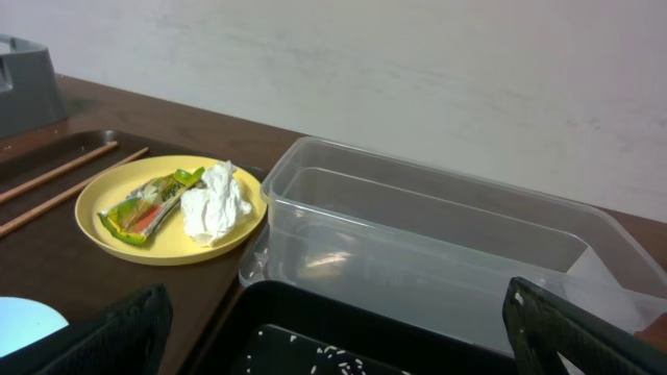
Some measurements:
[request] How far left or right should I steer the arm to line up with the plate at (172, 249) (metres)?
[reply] 0.15 meters to the left
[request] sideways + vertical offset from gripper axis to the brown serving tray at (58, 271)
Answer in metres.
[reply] 0.23 meters to the left, 0.11 meters down
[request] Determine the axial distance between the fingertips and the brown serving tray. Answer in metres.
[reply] 0.15 meters
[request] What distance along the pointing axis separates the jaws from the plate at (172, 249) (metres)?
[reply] 0.19 meters
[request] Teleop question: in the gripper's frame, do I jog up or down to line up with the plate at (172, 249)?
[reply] down
